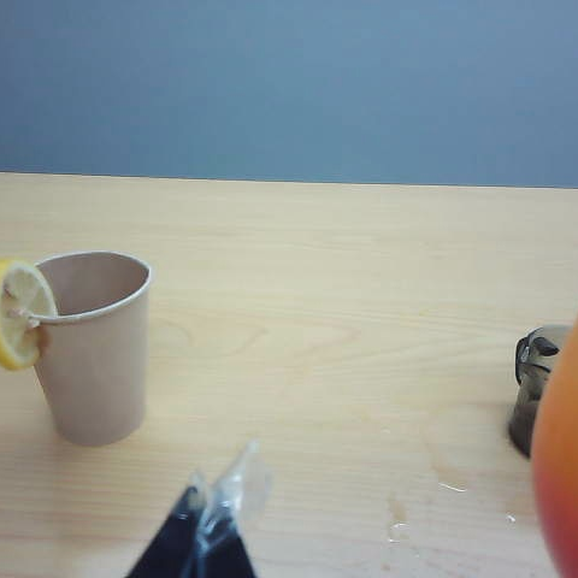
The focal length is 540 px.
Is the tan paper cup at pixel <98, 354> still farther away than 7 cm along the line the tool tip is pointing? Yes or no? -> Yes
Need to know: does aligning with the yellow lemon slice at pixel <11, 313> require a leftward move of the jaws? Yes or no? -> Yes
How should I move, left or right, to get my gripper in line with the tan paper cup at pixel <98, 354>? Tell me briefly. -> My answer: left.
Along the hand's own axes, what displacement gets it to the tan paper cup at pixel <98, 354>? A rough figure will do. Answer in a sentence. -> The hand-frame displacement from the fingertips to the tan paper cup at pixel <98, 354> is 7 cm left, 8 cm down and 16 cm forward.
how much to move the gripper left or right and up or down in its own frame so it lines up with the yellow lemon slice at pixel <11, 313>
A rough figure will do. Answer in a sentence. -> Move the gripper 10 cm left and 5 cm down.
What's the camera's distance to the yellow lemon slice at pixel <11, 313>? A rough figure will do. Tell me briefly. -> Around 25 cm.
